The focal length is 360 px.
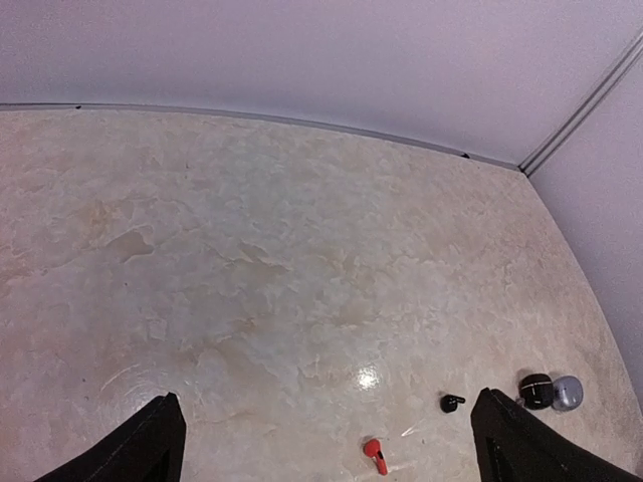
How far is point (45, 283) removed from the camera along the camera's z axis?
8.78 inches

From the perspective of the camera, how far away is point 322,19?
0.377 m

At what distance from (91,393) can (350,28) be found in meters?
0.470

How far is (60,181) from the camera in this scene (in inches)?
10.87

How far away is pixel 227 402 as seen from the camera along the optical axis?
0.779 ft

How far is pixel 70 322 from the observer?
218 mm

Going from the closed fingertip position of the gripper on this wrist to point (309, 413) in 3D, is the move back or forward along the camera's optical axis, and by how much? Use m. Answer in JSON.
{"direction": "forward", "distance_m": 0.162}

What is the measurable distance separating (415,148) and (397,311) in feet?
1.036

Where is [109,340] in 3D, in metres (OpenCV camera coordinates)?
(-0.159, 0.074, 0.225)

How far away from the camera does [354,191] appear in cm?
42.8

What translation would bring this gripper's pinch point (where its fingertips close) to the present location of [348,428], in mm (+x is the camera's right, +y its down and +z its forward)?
(19, 100, 165)

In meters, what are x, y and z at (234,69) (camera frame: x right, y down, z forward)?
(-0.112, -0.220, 0.408)

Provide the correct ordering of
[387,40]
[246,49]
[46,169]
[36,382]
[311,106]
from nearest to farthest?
[36,382] < [46,169] < [246,49] < [387,40] < [311,106]

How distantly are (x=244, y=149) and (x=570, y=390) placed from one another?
1.657 ft

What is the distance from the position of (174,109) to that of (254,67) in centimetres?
11.6

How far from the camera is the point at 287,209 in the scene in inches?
14.50

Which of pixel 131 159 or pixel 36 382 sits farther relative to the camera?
pixel 131 159

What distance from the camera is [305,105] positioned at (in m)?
0.490

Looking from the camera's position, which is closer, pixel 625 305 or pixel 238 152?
pixel 238 152

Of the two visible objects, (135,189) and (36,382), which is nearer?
(36,382)

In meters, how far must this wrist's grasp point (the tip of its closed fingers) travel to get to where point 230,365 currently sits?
0.182

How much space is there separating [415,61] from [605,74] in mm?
495

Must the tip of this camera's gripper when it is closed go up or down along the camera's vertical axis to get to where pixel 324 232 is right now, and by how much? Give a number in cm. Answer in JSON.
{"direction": "up", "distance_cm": 6.0}

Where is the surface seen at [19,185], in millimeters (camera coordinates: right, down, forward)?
(-294, -55, 253)

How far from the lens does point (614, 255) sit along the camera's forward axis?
23.11 inches

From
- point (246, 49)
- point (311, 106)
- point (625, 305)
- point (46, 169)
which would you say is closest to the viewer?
point (46, 169)

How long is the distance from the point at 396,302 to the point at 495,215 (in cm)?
30.9
